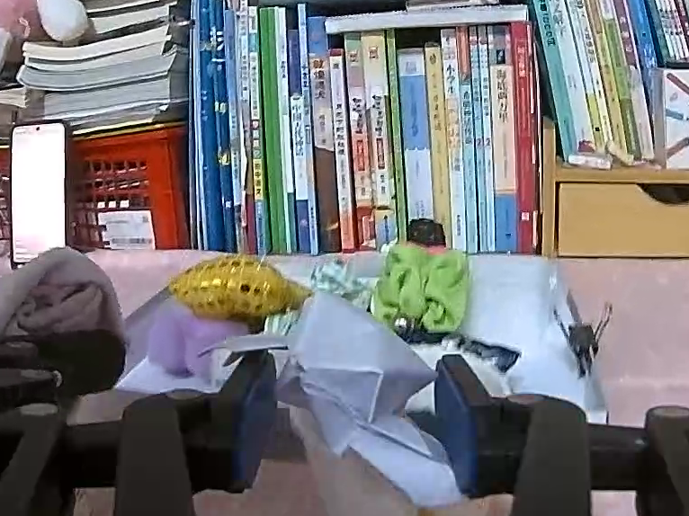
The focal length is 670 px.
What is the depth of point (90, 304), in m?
0.19
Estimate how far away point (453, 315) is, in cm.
39.6
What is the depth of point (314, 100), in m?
0.69
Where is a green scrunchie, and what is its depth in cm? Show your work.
Location: (424, 286)
Opposite edges: (378, 280), (468, 295)
Size in pixels = √((468 − 378)² + (295 − 280)²) = 91 px
Real size ≈ 5.6 cm
Distance = focal length × real size ÷ size in pixels = 670 × 5.6 ÷ 91 = 41.2 cm
